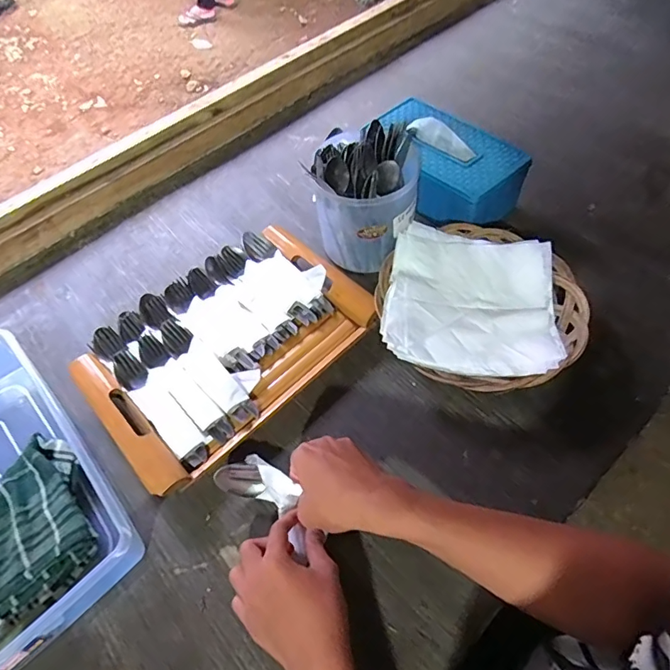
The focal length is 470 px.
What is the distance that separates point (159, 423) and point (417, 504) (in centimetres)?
31.1

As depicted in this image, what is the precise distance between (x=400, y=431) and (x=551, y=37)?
92.7 centimetres

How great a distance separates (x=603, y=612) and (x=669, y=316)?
40.1 centimetres

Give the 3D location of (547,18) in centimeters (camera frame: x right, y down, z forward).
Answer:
(46.5, -69.2, 102.8)

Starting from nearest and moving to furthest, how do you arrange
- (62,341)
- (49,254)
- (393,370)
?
(393,370) < (62,341) < (49,254)

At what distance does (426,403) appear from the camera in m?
0.56

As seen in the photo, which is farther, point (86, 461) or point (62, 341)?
point (62, 341)

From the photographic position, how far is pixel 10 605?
46.0 centimetres

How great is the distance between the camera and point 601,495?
1395 millimetres

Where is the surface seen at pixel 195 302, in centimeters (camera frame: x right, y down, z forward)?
(-18.7, -4.4, 63.2)

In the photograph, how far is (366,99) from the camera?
943 mm

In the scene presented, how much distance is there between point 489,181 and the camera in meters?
0.63

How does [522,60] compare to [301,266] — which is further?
[522,60]

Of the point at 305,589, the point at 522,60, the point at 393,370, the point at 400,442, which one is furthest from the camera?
the point at 522,60

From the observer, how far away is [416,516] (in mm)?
377

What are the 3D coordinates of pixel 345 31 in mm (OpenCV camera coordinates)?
(21, -617, 955)

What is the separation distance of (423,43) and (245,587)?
1.10 meters

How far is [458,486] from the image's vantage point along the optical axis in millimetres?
502

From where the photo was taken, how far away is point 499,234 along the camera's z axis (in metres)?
0.63

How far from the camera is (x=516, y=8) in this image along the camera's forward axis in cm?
104.1

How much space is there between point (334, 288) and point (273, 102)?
495 millimetres

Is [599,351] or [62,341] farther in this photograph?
[62,341]

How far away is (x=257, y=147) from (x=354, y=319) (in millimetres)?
473
